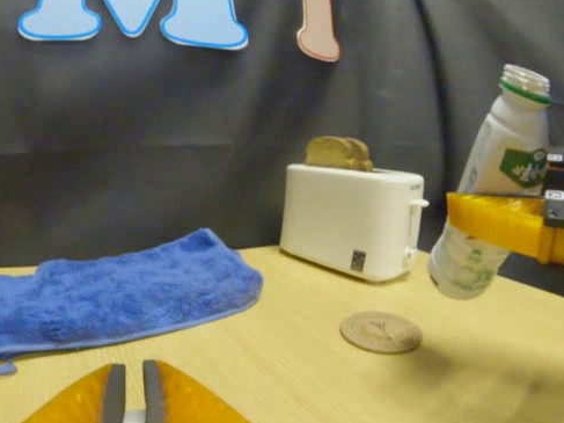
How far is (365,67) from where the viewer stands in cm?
80.1

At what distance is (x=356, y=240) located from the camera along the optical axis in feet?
1.772

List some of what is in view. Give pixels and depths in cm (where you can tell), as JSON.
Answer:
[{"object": "round brown coaster", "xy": [382, 333], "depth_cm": 38.2}, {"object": "bottle", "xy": [495, 181]}, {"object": "blue towel", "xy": [109, 297], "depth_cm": 34.8}, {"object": "white toaster", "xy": [352, 219], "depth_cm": 54.1}]

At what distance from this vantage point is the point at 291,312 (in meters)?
0.432

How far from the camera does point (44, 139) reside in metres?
0.428

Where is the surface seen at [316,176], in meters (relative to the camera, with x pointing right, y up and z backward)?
(0.056, 0.060, -0.584)

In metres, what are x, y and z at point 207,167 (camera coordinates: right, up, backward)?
(-0.118, 0.080, -0.590)

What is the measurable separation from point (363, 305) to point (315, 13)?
24.82 inches

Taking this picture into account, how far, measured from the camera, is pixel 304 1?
26.22 inches

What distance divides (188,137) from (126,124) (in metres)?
0.100

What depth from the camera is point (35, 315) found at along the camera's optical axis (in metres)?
0.278

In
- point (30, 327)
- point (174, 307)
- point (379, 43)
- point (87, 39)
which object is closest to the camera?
point (30, 327)

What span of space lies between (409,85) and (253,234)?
586 mm

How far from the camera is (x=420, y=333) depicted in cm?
38.3

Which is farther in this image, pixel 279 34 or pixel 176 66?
pixel 279 34

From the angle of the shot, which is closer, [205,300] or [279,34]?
[205,300]

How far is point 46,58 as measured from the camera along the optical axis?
403 millimetres

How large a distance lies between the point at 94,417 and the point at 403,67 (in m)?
0.972
